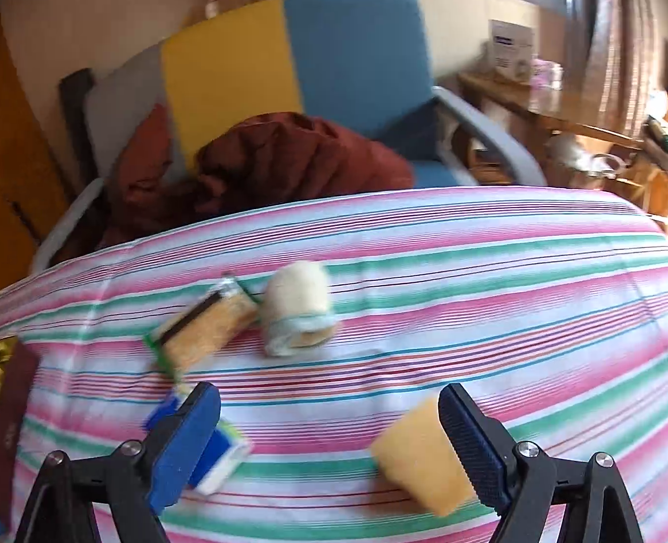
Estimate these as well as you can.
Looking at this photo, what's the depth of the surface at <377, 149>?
about 0.535 meters
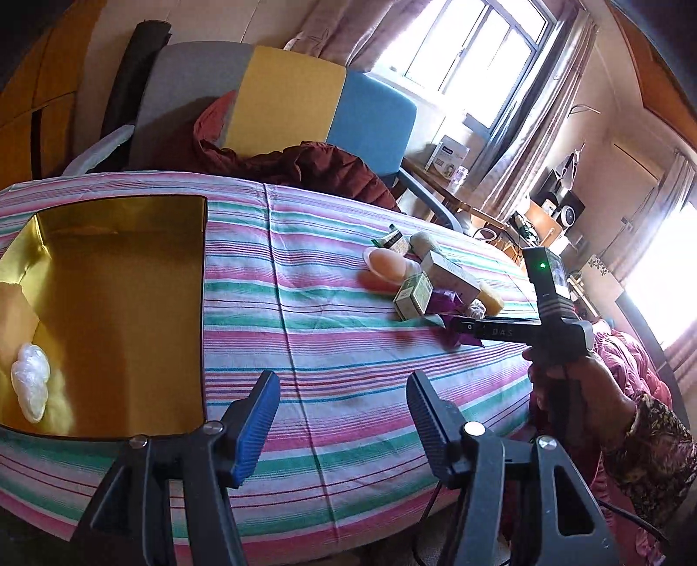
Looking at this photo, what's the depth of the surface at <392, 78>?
about 1.019 meters
